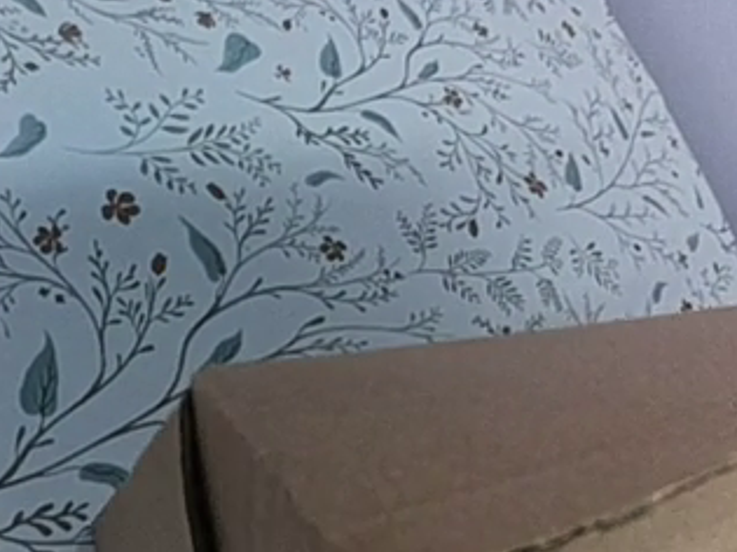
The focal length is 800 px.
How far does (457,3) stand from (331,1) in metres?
0.12

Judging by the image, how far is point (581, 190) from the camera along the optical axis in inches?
20.90

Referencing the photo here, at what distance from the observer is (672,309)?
0.54m

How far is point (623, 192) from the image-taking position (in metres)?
0.57

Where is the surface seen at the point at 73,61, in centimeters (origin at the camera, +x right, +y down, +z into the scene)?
(-13.1, -9.8, 33.3)

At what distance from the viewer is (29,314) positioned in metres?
0.28

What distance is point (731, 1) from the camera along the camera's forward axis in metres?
0.68

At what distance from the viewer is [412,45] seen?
0.49 metres

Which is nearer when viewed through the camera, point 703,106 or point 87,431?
point 87,431

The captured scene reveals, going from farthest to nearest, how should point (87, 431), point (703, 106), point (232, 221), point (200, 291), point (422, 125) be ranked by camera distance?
point (703, 106) > point (422, 125) > point (232, 221) > point (200, 291) > point (87, 431)

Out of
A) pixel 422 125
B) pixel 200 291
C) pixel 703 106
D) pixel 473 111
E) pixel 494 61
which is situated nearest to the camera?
pixel 200 291

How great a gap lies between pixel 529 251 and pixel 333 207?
13.9 cm

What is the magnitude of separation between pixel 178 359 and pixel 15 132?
0.12 metres

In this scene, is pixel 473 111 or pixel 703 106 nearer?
pixel 473 111

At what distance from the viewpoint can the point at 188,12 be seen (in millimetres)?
387

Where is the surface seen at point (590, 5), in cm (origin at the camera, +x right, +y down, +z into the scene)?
(20.8, -24.4, 68.7)

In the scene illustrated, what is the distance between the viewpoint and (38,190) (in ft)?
0.98

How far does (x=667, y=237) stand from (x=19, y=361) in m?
0.48

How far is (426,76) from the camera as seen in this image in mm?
482

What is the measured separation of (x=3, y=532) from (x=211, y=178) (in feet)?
0.59

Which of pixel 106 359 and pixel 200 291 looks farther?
pixel 200 291

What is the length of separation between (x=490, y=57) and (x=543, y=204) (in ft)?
0.38

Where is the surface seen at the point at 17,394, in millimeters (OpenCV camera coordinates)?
(-123, 42, 261)
